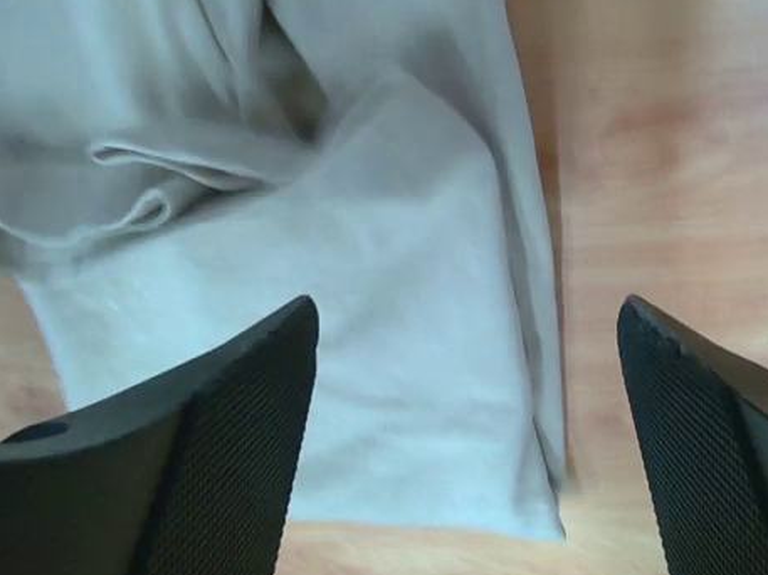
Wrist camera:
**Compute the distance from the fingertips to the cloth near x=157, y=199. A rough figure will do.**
The cloth near x=157, y=199 is 118 mm away.

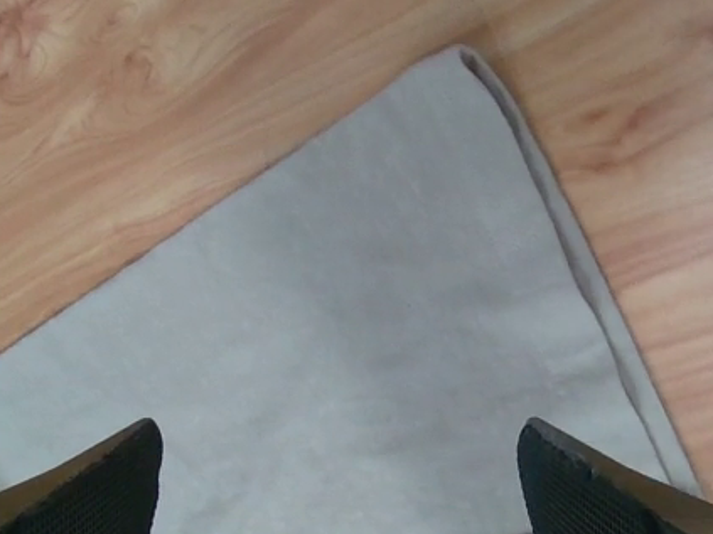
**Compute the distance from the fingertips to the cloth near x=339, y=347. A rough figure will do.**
The cloth near x=339, y=347 is 110 mm away.

